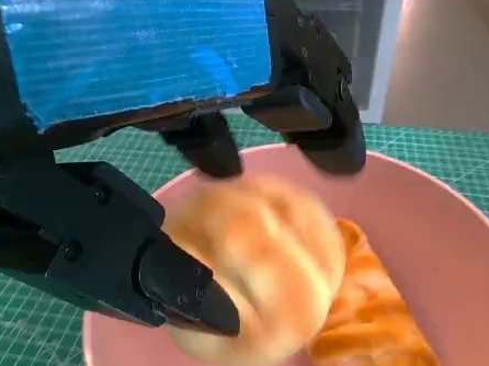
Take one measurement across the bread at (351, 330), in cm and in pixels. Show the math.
True span ≈ 5.5 cm
Endpoints: (310, 355), (402, 301)
Apparent span = √((402 − 310)² + (355 − 301)²) = 107 px
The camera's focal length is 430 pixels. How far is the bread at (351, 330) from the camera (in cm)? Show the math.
Distance = focal length × true span / apparent span = 430 × 5.5 / 107 = 22.1 cm
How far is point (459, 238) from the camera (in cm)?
22.9
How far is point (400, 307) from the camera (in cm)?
22.0
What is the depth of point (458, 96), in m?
1.717
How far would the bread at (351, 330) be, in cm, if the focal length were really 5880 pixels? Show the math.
Distance = focal length × true span / apparent span = 5880 × 5.5 / 107 = 302.2 cm
